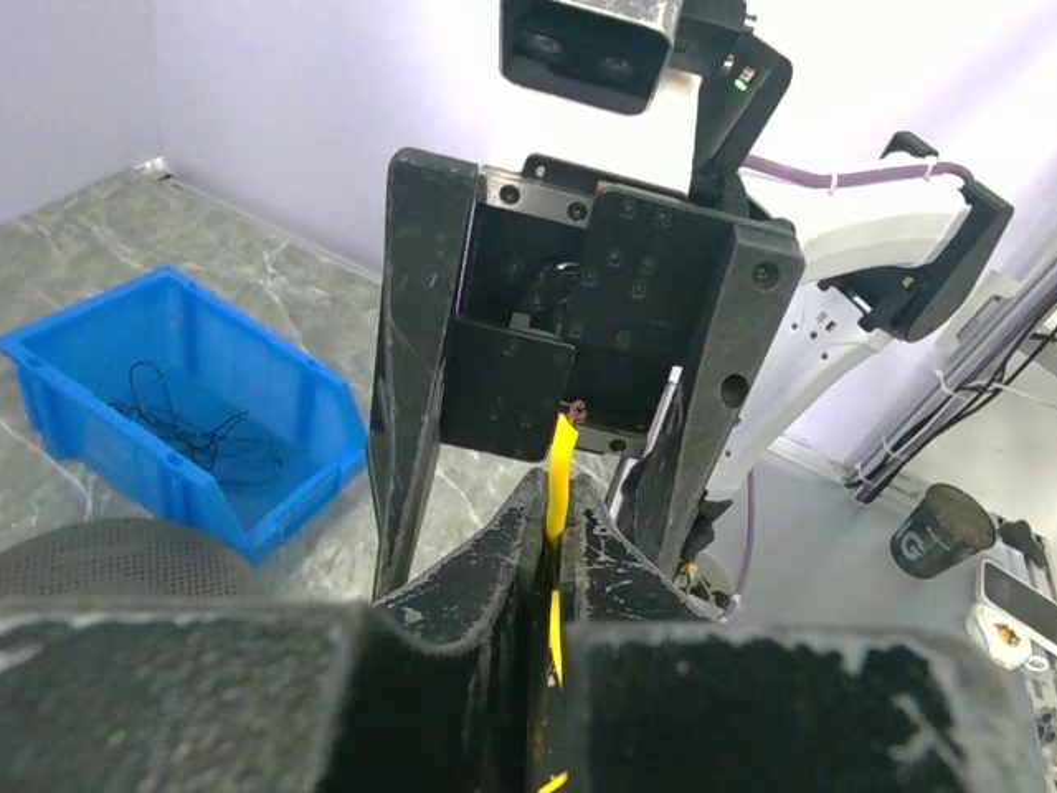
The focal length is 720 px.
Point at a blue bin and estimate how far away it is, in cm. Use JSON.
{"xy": [210, 420], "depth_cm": 66.0}
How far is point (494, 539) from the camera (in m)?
0.104
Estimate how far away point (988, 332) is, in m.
0.754
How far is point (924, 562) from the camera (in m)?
0.811
